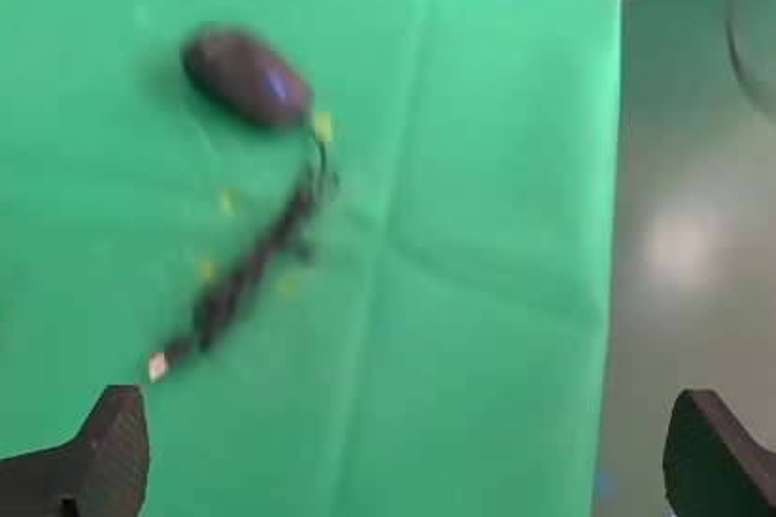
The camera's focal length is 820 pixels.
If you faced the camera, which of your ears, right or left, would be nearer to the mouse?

Right.

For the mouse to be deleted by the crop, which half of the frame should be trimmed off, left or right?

Left.

